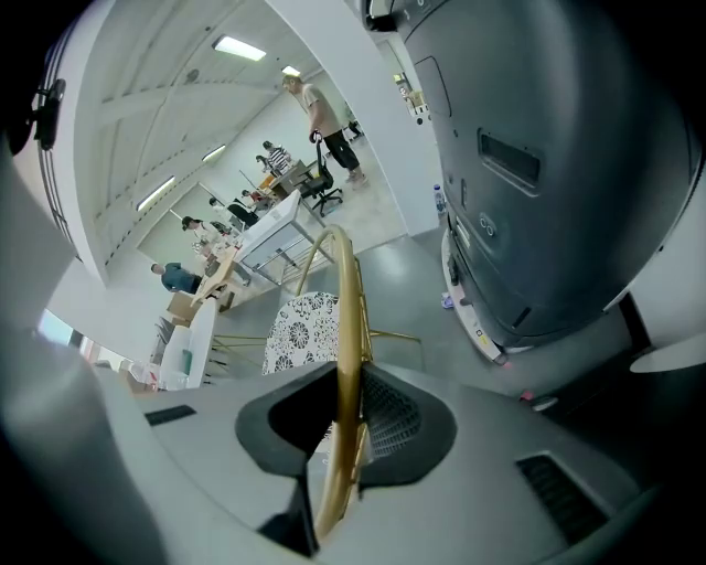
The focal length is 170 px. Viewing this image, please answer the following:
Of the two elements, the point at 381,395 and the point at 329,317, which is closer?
the point at 381,395

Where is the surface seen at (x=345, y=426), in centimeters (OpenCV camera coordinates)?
(-0.4, 9.4, 8.5)

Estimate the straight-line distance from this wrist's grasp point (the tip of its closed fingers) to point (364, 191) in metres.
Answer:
2.319

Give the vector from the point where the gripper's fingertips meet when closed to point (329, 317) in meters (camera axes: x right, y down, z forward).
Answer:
(-0.055, 0.051, 0.330)

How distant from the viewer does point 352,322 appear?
105 millimetres

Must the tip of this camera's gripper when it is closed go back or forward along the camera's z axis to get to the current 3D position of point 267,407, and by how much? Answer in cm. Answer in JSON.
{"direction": "back", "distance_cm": 5.4}

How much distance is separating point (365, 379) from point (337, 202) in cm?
243.2

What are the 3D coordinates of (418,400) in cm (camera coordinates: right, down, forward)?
(2.9, 5.2, 6.0)

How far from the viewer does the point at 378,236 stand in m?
1.580

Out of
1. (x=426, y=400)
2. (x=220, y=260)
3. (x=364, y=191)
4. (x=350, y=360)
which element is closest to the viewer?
(x=426, y=400)

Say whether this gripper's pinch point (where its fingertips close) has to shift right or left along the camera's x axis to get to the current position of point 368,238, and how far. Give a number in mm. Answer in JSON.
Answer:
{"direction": "right", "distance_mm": 173}

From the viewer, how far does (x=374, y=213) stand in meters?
1.775

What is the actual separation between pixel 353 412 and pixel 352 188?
2.568 m

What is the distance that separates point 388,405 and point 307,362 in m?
0.402

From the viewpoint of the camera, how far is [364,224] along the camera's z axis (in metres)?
1.758

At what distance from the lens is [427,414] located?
5.2 centimetres

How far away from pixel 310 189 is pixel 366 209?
0.880 meters

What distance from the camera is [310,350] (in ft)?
1.403

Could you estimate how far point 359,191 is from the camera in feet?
6.978

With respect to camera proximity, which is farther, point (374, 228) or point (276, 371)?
point (374, 228)

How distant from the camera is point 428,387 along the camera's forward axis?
0.067 metres

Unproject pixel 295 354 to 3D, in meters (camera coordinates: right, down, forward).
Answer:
(-0.159, 0.212, 0.426)

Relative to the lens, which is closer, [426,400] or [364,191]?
[426,400]

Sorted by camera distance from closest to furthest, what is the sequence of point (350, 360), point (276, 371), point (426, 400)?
1. point (426, 400)
2. point (350, 360)
3. point (276, 371)

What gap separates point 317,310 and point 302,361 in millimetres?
146

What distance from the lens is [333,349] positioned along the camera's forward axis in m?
0.409

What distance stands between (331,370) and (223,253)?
184.4 cm
